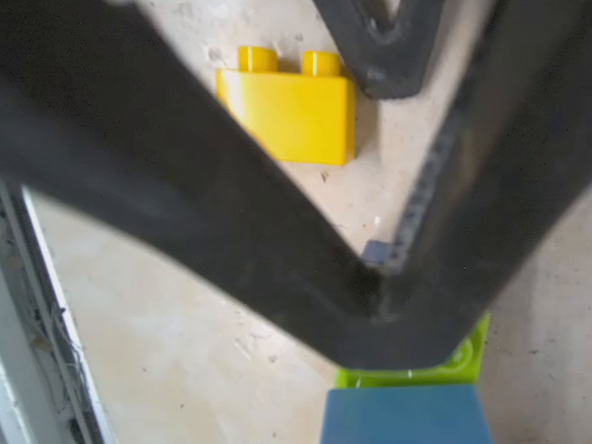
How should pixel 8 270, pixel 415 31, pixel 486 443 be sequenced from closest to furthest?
pixel 486 443
pixel 415 31
pixel 8 270

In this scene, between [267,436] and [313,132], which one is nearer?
[313,132]

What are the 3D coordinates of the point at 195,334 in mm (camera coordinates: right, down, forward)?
(-30, 34, 150)

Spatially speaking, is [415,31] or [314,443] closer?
[415,31]

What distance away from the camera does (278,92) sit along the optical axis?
11.1cm

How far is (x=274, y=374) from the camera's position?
14.5 cm

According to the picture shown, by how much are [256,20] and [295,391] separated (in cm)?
10.2

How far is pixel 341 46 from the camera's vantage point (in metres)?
0.110

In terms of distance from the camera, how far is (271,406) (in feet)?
0.486

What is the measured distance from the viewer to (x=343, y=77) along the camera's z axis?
0.116 metres

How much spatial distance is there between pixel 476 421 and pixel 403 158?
2.65 inches

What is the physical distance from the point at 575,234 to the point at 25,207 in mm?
166

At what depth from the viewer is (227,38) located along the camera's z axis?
12.7 cm

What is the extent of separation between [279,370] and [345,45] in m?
0.092

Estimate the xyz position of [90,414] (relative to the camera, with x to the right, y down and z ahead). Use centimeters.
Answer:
(-6.8, 6.3, 17.3)

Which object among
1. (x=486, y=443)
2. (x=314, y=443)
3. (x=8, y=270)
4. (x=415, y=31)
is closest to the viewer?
(x=486, y=443)

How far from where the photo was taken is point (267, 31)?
124 millimetres

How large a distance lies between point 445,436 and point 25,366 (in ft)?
0.504

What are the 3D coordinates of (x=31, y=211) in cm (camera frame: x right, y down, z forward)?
(-7.7, -0.2, 15.9)

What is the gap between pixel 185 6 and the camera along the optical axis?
12.9cm

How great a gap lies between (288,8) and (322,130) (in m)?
0.034

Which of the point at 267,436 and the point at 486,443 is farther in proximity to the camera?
the point at 267,436

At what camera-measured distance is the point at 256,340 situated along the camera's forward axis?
145mm
